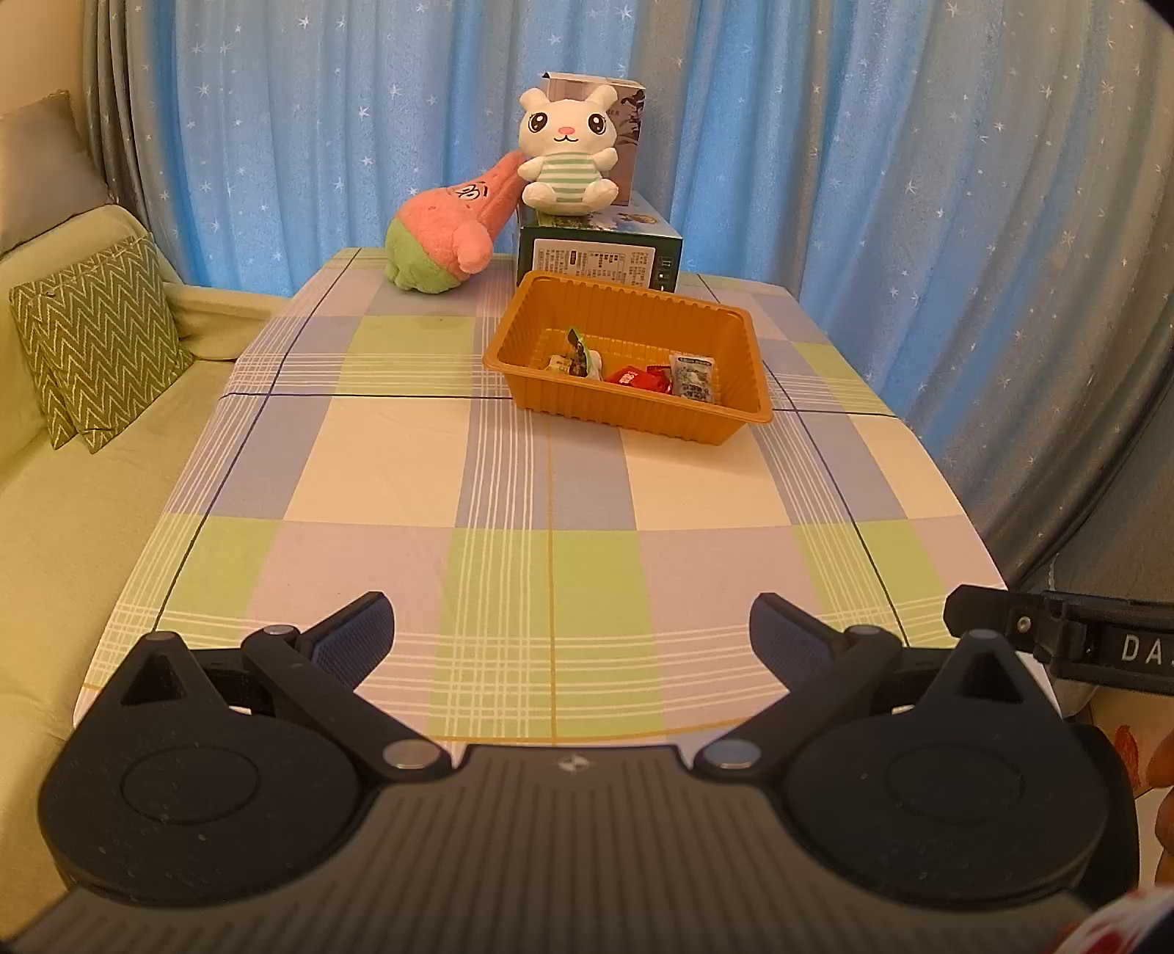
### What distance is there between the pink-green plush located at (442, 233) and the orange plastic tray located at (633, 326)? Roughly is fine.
280 millimetres

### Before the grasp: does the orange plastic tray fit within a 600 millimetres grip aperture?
yes

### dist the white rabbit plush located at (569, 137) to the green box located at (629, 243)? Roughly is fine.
156 millimetres

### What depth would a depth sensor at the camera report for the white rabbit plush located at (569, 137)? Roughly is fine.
585 millimetres

